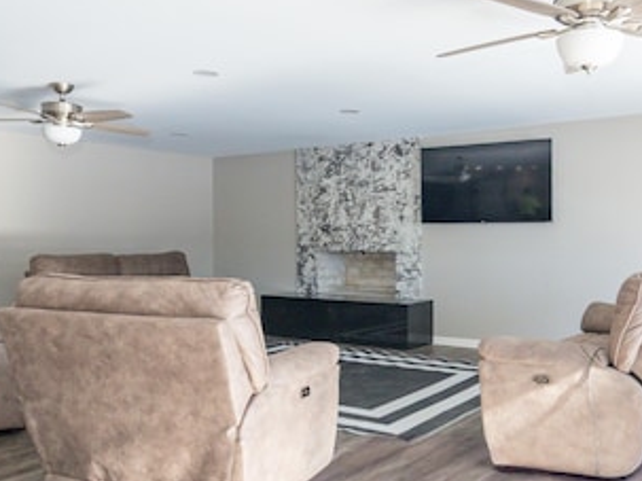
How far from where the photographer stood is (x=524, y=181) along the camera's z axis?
649 cm

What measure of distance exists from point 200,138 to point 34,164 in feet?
5.54

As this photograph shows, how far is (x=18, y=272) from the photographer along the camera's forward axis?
7253mm

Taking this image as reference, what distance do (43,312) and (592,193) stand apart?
16.3ft

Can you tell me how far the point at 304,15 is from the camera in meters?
3.46

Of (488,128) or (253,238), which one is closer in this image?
(488,128)

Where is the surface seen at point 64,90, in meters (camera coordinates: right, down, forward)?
(-1.85, -1.09, 5.18)

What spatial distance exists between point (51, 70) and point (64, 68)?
119 millimetres

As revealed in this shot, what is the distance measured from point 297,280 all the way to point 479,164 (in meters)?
2.79

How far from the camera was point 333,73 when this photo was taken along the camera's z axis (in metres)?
4.61

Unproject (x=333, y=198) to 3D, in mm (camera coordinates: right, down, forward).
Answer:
(169, -491, 7974)

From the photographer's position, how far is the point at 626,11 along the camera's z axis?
2.69 meters

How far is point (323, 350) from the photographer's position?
3.18m

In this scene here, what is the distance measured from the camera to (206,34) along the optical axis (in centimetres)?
383

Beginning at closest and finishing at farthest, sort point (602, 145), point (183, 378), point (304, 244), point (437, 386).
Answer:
point (183, 378) < point (437, 386) < point (602, 145) < point (304, 244)

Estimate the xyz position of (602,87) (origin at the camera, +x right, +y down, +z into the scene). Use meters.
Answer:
(2.11, -1.14, 4.93)

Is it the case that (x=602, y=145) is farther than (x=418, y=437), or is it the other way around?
(x=602, y=145)

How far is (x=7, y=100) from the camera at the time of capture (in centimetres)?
567

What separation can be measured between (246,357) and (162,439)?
19.3 inches

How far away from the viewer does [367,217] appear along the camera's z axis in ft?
25.3

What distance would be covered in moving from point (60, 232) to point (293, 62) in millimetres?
4311

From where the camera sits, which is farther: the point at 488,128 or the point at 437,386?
the point at 488,128

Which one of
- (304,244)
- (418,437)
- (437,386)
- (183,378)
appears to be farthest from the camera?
(304,244)
